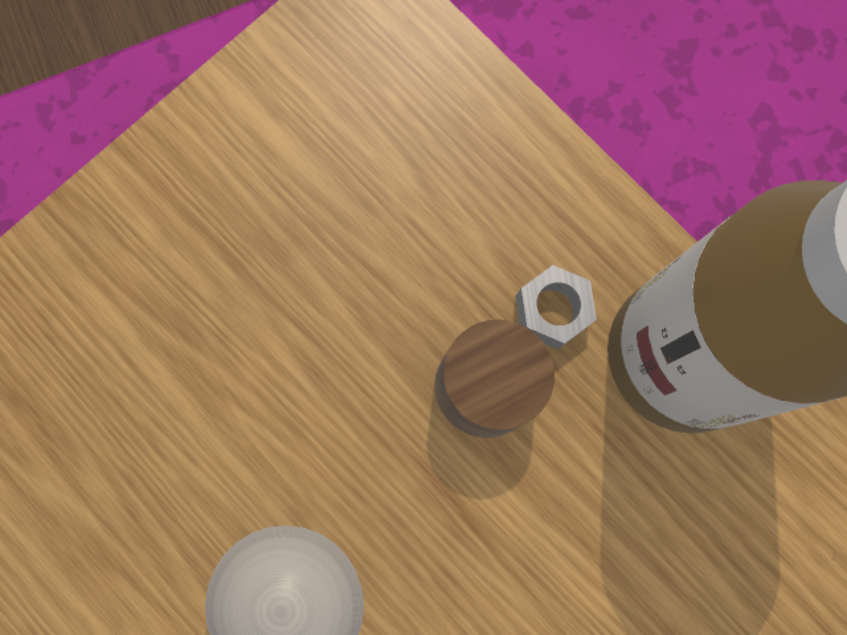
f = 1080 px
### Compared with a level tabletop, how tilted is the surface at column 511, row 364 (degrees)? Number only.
0

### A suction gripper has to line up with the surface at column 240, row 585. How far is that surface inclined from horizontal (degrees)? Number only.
36

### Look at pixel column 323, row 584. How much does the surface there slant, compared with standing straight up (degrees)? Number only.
54

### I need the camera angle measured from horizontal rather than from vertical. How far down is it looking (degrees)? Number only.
78

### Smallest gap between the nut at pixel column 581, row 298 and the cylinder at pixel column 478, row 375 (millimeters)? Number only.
4

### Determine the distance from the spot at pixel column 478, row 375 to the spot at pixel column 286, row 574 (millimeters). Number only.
70

